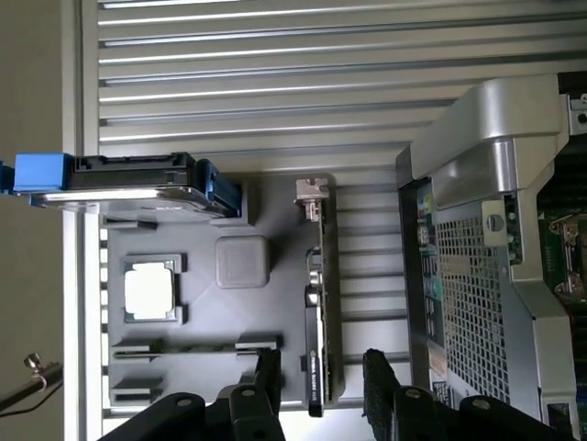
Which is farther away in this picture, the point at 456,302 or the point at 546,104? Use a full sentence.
Between the point at 456,302 and the point at 546,104, the greater distance from the camera belongs to the point at 456,302.
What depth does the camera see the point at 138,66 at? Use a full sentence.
The point at 138,66 is at a depth of 36.1 centimeters.
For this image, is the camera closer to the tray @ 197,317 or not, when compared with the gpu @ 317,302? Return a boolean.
false
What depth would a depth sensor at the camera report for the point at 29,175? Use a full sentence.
From the lens, the point at 29,175 is about 18.9 centimeters away.
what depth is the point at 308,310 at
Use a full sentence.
The distance between the lens and the point at 308,310 is 26.2 centimeters.
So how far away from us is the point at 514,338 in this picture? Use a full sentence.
The distance between the lens and the point at 514,338 is 18.5 centimeters.
